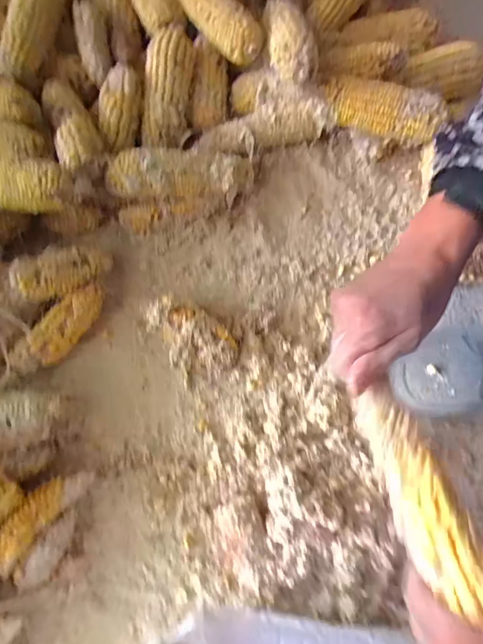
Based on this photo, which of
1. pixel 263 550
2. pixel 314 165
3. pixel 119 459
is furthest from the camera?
pixel 314 165

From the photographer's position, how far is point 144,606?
1.281ft

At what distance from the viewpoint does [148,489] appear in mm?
426

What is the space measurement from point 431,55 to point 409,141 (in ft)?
0.43

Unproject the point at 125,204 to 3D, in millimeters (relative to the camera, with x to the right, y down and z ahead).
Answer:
(-141, -143, 507)

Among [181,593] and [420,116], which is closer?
[181,593]

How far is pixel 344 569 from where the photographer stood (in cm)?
37.4

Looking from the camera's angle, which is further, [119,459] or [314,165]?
[314,165]

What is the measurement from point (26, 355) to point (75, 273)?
0.10m

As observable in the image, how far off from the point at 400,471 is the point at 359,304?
0.12 m

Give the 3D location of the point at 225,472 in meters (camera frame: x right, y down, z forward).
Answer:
(-0.016, 0.153, 0.423)

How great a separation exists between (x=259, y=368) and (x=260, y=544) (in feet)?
0.56

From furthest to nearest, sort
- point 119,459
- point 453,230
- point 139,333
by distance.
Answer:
point 139,333 > point 119,459 > point 453,230

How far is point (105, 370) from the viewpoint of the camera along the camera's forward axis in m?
0.47

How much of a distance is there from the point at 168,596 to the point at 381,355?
0.31 metres

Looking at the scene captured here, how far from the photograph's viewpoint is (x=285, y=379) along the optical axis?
1.522ft

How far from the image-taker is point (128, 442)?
44.7 cm

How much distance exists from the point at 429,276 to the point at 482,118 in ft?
0.40

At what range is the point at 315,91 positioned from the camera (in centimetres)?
50.3

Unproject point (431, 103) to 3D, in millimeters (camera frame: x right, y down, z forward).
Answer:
(226, -260, 496)

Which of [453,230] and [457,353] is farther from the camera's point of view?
[457,353]

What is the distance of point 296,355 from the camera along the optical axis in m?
0.47

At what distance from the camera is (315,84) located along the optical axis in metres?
0.50
